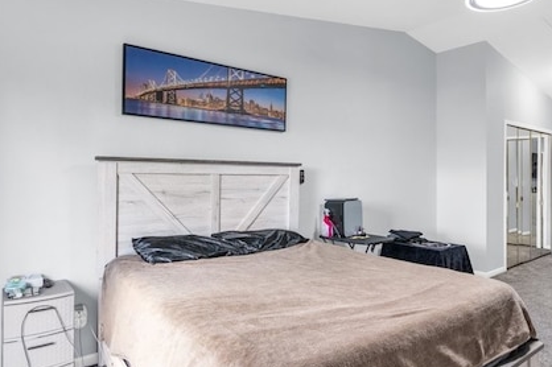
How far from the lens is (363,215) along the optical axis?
4187mm

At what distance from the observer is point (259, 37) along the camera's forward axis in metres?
3.45

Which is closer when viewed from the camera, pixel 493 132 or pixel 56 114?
pixel 56 114

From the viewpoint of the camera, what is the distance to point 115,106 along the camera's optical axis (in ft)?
9.27

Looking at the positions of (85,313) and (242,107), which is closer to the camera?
(85,313)

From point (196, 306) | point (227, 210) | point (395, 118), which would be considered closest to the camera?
point (196, 306)

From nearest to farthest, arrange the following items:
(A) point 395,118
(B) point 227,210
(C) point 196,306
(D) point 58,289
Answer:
(C) point 196,306, (D) point 58,289, (B) point 227,210, (A) point 395,118

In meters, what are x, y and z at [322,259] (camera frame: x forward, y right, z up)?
(2.66, 0.33, -0.52)

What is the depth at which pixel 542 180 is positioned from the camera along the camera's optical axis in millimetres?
5799

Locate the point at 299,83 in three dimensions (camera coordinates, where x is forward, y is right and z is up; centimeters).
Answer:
(369, 24, 94)

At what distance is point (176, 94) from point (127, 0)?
695mm

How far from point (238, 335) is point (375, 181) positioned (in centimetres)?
324

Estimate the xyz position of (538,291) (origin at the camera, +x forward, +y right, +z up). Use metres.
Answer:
(4.01, 2.89, -1.19)

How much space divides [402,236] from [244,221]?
5.77 feet

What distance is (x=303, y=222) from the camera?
12.4ft

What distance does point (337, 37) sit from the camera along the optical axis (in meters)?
3.90

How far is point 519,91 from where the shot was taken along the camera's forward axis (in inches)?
198

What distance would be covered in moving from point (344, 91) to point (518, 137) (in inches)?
118

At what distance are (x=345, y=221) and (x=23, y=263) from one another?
7.97ft

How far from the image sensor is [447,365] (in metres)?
1.41

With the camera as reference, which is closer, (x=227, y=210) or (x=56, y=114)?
(x=56, y=114)

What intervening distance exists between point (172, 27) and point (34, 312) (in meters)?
2.08

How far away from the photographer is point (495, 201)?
15.1 feet
